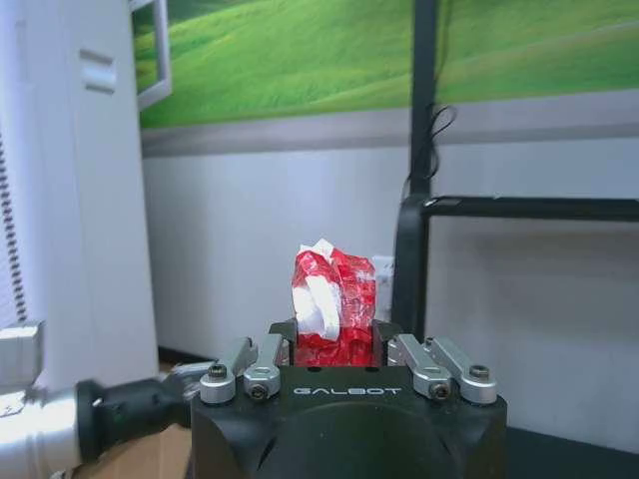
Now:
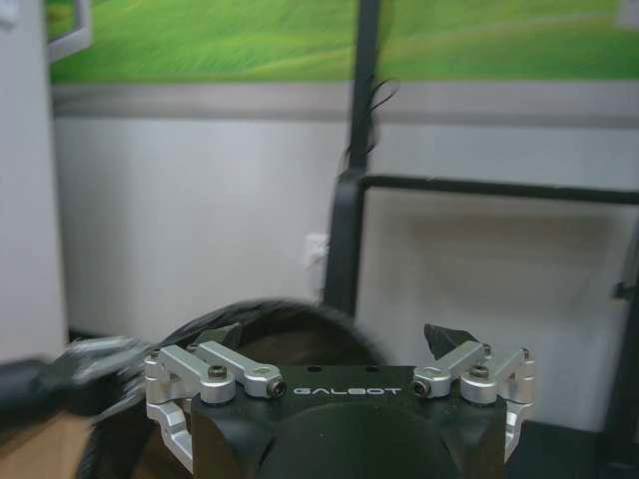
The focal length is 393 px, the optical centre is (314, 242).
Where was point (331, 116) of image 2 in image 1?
[393, 141]
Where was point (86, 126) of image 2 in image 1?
[169, 164]
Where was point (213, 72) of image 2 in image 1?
[278, 108]
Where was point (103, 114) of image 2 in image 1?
[183, 152]
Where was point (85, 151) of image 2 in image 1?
[168, 186]
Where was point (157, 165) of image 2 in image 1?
[230, 195]
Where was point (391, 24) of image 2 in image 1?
[449, 48]
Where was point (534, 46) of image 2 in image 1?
[605, 55]
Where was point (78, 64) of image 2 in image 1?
[161, 110]
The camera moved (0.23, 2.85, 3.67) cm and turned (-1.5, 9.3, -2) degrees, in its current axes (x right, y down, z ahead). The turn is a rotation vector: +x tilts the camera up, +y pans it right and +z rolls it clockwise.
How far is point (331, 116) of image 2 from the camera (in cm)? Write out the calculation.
Match in image 1: (393, 141)
Lens distortion: small
With the camera's turn undone = (393, 141) rotated by (1.5, -9.3, 2) degrees = (332, 134)
Disparity in y = 134 - 116 = 18 px
Pixels from centre = 134 - 242 = -108 px
Depth = (focal length * move down - pixels from centre * move ahead) / disparity = (393 * 2.85 - (-108) * 3.67) / 18 = (1120.05 - (-396.36)) / 18 = 1516.41 / 18 = 84.2 cm
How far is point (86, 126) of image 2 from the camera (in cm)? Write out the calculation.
Match in image 1: (169, 164)
Lens distortion: small
With the camera's turn undone = (169, 164) rotated by (1.5, -9.3, 2) degrees = (93, 140)
Disparity in y = 140 - 126 = 14 px
Pixels from centre = 140 - 242 = -102 px
Depth = (focal length * move down - pixels from centre * move ahead) / disparity = (393 * 2.85 - (-102) * 3.67) / 14 = (1120.05 - (-374.34)) / 14 = 1494.39 / 14 = 106.7 cm
